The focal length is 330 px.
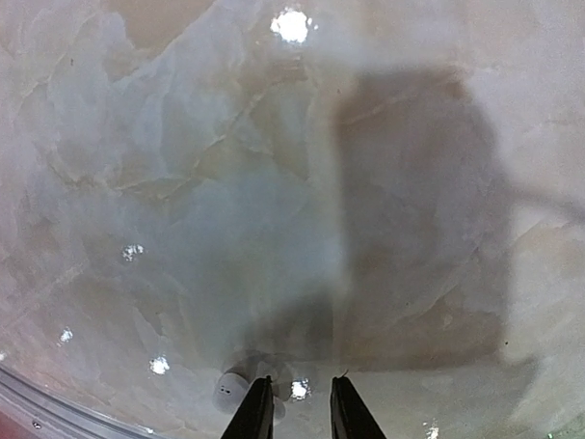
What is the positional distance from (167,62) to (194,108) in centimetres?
1.5

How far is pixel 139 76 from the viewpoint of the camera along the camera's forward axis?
77mm

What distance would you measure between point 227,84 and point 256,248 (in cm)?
4.4

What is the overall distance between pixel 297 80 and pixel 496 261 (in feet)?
0.233

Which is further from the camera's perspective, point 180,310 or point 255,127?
point 180,310

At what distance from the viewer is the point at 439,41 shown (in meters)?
0.062

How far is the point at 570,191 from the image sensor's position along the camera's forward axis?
0.220 feet

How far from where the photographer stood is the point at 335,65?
69mm

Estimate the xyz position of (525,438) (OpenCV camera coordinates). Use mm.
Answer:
(112, 106, 106)

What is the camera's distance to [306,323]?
96 millimetres

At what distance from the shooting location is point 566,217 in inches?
2.75

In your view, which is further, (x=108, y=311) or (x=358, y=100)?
(x=108, y=311)

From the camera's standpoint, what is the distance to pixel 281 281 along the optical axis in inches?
3.62

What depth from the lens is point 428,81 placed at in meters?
0.066

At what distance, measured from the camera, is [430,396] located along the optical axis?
0.330 feet

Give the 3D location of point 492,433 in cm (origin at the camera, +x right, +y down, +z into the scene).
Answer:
(8.9, 9.5, 10.6)

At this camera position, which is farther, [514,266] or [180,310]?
[180,310]

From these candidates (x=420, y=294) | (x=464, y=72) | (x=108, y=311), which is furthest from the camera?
(x=108, y=311)

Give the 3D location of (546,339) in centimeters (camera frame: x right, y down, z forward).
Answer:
(8.8, 4.1, 8.5)

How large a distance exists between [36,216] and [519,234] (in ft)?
0.544

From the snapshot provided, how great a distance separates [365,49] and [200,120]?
0.143 ft

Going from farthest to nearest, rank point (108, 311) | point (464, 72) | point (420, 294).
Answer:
point (108, 311) > point (420, 294) > point (464, 72)
